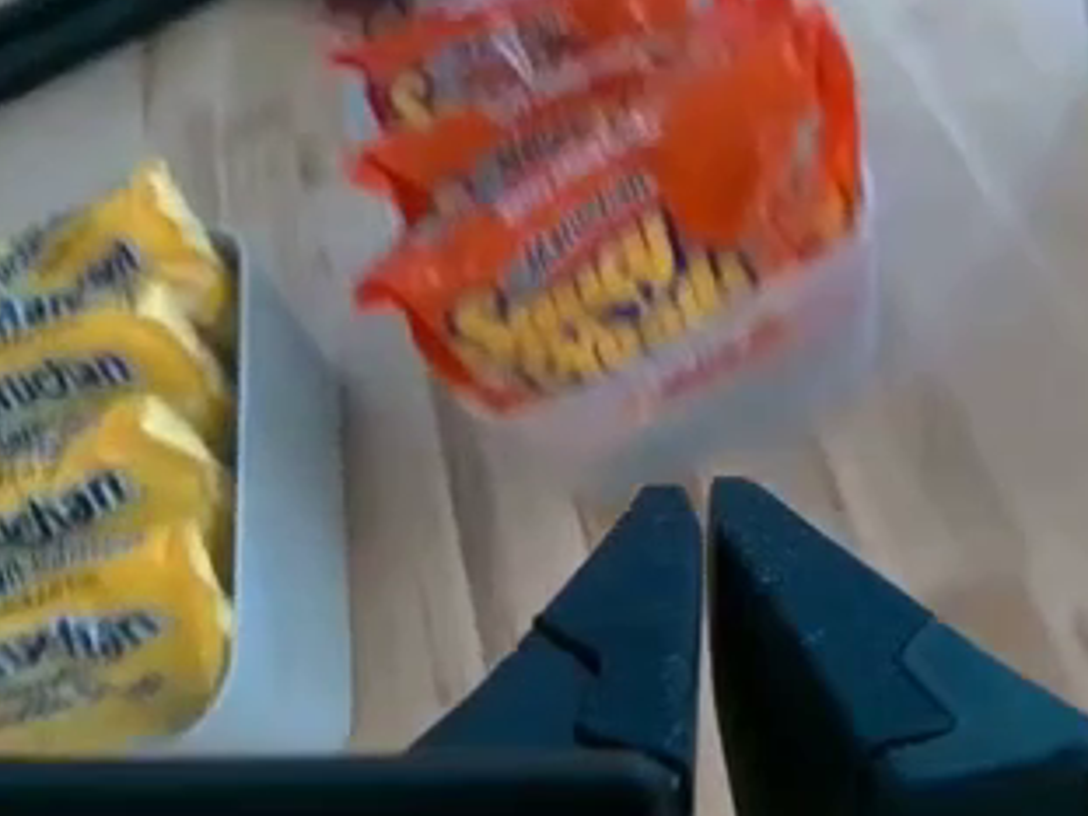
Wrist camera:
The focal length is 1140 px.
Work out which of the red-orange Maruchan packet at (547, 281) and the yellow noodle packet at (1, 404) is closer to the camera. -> The red-orange Maruchan packet.
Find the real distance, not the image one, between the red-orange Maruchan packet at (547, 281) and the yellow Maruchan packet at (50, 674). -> Approx. 18.0 cm.
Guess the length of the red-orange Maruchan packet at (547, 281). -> Approx. 13.6 cm.
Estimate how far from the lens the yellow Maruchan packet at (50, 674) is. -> Approx. 31.9 cm.
